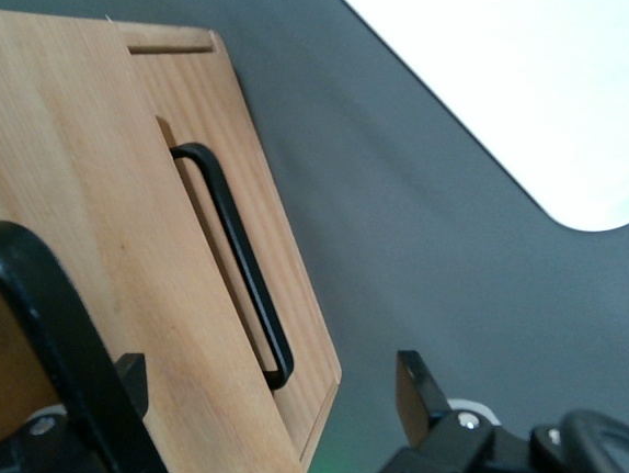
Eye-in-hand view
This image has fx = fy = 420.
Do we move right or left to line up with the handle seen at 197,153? I'd say left.
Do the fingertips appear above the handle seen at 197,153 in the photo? No.
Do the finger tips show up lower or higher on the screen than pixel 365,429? In the image, the finger tips appear higher than pixel 365,429.
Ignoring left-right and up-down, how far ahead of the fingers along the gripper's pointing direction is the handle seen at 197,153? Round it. 9 cm.
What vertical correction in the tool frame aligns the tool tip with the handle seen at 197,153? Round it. Move 8 cm up.
